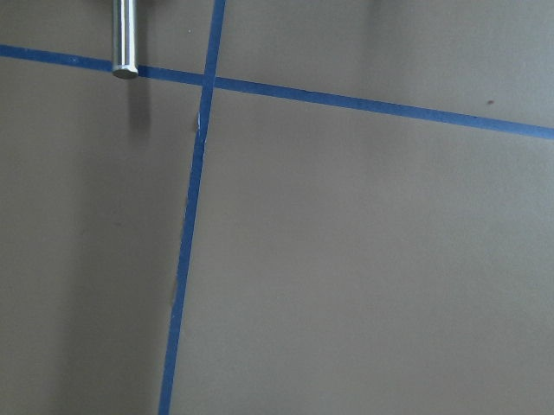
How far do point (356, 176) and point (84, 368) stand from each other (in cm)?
30.2

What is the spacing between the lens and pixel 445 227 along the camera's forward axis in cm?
37.4

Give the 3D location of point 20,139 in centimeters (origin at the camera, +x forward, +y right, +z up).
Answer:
(35.1, -22.7, 5.9)

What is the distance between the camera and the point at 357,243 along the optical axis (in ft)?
1.214

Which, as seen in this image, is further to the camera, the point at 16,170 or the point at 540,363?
the point at 540,363

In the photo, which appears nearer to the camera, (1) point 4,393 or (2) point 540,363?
(1) point 4,393

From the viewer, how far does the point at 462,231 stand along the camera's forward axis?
1.230ft

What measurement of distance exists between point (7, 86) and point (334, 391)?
0.402 metres

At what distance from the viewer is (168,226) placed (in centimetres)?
36.1

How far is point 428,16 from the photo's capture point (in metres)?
0.366

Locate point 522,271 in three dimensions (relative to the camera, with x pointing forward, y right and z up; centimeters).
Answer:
(37.9, 23.2, -6.2)

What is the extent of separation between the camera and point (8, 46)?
1.142ft

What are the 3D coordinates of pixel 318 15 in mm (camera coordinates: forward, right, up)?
(361, 36, 173)

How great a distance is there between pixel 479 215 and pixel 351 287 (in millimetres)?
138

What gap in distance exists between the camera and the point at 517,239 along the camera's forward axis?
14.88 inches

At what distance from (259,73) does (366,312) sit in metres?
0.240

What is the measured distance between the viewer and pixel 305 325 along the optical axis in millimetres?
370

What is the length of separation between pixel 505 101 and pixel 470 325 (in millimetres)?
213

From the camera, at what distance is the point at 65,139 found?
353mm

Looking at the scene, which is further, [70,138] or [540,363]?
[540,363]

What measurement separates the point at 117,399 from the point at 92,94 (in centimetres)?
27.6
